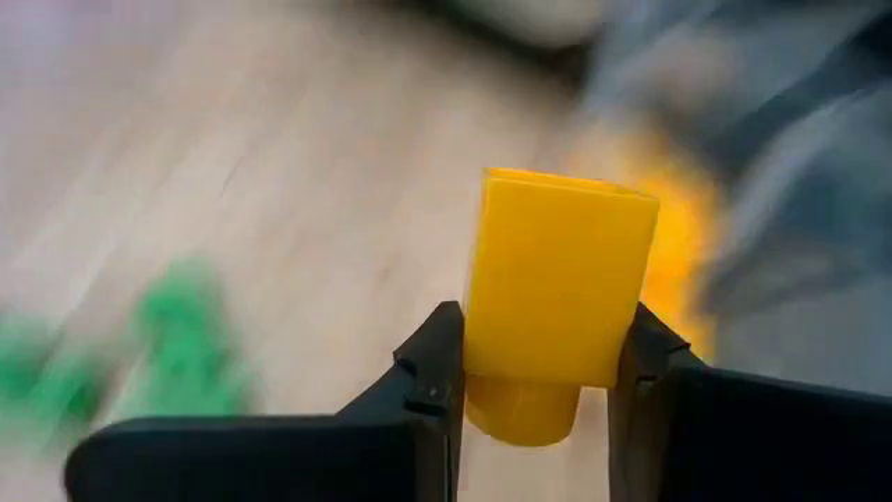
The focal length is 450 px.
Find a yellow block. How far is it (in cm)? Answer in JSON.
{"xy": [565, 234], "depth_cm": 8.4}
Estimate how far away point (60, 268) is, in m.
0.273
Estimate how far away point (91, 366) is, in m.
0.259
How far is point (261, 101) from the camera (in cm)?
34.6
